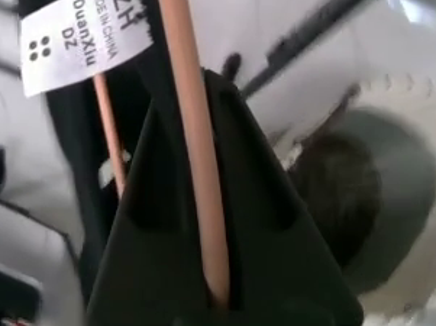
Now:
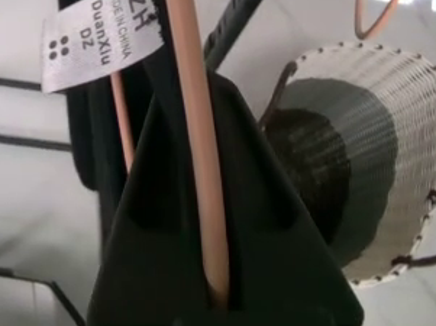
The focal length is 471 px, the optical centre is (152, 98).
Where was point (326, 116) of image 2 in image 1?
[372, 150]
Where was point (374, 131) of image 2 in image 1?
[417, 176]
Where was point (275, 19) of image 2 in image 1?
[343, 40]
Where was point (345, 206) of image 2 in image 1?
[365, 242]
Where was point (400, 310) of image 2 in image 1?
out of view
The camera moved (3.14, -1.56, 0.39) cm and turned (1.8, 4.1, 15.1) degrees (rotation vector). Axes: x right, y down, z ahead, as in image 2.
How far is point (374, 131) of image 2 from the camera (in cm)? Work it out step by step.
Match in image 1: (417, 176)
Lens distortion: small
Corrected for the turn = (417, 176) rotated by (-1.8, -4.1, -15.1) degrees = (388, 123)
Disparity in x = 388 - 374 = 14 px
Pixels from centre = 388 - 152 = 236 px
Depth = (focal length · move right - pixels from centre · move ahead) / disparity = (471 · 3.14 - 236 · 0.39) / 14 = (1478.94 - 92.04) / 14 = 1386.9 / 14 = 99.1 cm
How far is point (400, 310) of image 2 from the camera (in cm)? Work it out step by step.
Match in image 1: out of view, so can't triangulate
Estimated depth ≈ 110.5 cm
